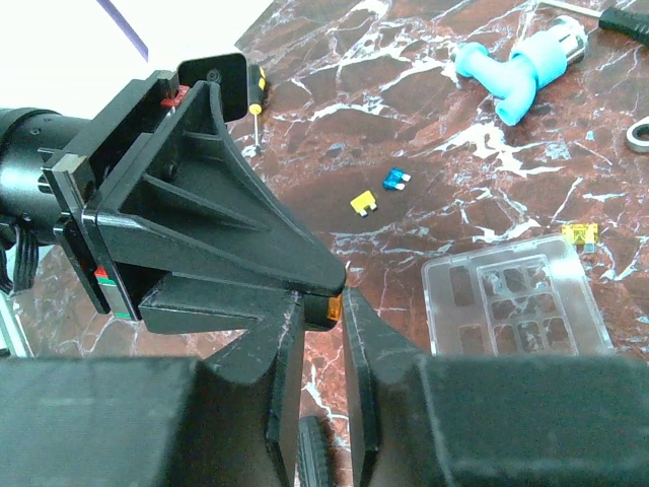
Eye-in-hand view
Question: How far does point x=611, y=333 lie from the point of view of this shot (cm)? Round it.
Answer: The depth is 21 centimetres.

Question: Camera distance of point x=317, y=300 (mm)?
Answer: Estimated at 141 millimetres.

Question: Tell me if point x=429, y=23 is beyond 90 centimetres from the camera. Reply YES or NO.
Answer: NO

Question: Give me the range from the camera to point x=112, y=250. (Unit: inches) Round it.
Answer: About 5 inches.

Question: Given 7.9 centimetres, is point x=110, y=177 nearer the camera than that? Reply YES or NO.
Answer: NO

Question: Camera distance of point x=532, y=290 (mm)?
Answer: Roughly 221 millimetres from the viewpoint.

